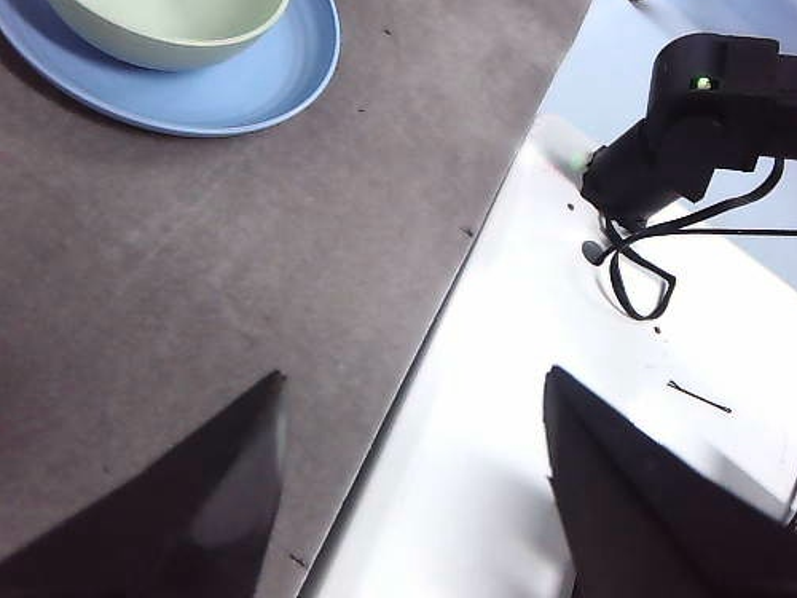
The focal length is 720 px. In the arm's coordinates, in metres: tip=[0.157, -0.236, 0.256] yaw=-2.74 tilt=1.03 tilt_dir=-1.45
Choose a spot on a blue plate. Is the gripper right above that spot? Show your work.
Blue plate: pixel (252, 91)
Where the gripper would land: (180, 589)
Error right in the picture ≈ -0.009 m (measured in the arm's xy plane; from this camera angle, the point appears right of the landing spot)
Error up in the picture ≈ 0.268 m
Picture right, in the arm's axes = (cos(yaw), sin(yaw)) = (cos(-2.74), sin(-2.74)) = (-0.920, -0.391)
Picture up, in the arm's axes = (-sin(yaw), cos(yaw)) = (0.391, -0.920)
Move = error right × picture right + error up × picture up = -0.009 × (-0.920, -0.391) + 0.268 × (0.391, -0.920) = (0.113, -0.243) m
Target = tip + move = (0.157, -0.236) + (0.113, -0.243) = (0.270, -0.479) m
Distance to move = √(0.113² + (-0.243)²) = 0.268 m
Lined up (within 0.02 m)? 0.268 ≥ 0.02, so no
